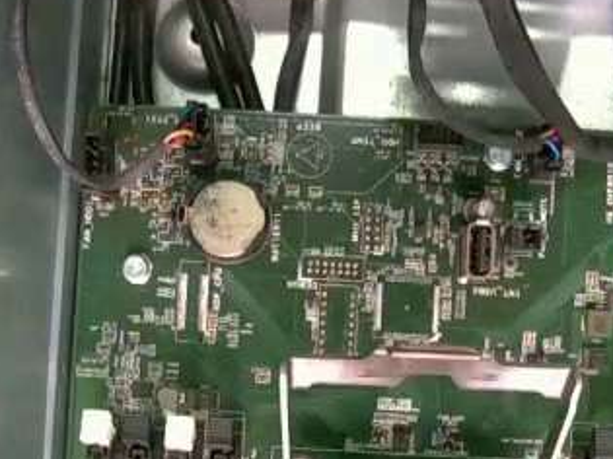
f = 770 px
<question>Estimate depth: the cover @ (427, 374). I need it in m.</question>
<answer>I'd estimate 0.202 m.</answer>
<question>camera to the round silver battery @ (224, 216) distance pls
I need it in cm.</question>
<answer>The depth is 19.9 cm.</answer>
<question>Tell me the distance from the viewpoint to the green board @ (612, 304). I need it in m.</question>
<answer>The depth is 0.205 m.</answer>
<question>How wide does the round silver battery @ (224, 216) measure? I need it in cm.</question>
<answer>I'd put it at 2.2 cm.</answer>
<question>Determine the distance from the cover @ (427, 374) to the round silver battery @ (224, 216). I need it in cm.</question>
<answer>About 6.7 cm.</answer>
